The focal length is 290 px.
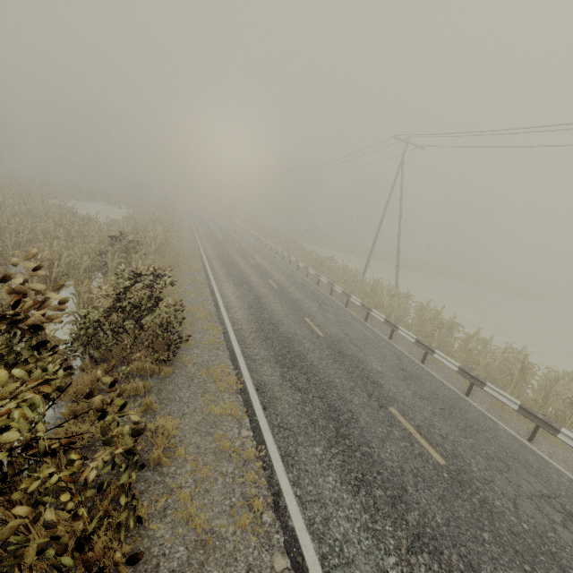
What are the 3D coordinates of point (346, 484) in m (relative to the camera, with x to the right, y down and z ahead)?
(1.08, 3.60, 5.21)

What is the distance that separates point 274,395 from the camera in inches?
286

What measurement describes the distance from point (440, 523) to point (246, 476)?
3.37 m

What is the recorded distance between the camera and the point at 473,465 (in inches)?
251

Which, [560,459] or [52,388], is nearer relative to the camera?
[52,388]

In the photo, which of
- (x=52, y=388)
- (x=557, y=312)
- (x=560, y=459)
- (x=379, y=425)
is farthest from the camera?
(x=557, y=312)

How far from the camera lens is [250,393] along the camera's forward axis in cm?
717

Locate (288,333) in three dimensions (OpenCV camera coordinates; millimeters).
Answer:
(85, 1788, 10898)

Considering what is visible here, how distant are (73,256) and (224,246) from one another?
15.0 meters

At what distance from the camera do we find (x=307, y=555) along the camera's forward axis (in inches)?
159

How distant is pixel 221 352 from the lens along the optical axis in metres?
8.97

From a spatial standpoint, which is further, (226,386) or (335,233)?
(335,233)

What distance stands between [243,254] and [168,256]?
279 inches

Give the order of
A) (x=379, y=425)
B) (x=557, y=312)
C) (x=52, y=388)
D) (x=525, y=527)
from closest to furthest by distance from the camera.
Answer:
(x=52, y=388)
(x=525, y=527)
(x=379, y=425)
(x=557, y=312)

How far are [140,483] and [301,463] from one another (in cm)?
278

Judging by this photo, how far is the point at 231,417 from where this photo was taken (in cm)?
643

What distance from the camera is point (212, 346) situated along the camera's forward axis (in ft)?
30.2

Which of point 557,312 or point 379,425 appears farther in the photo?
point 557,312
